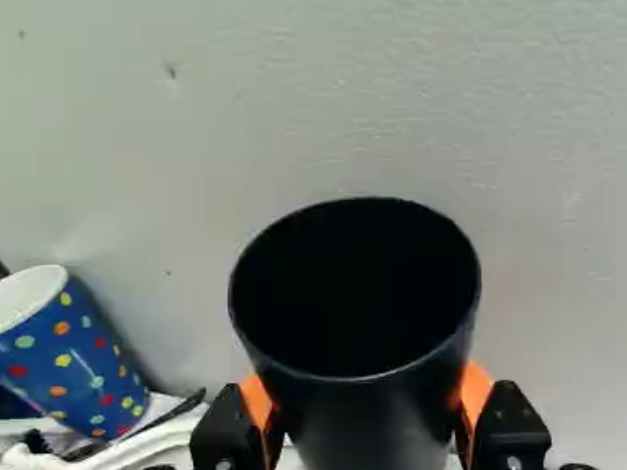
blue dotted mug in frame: yes
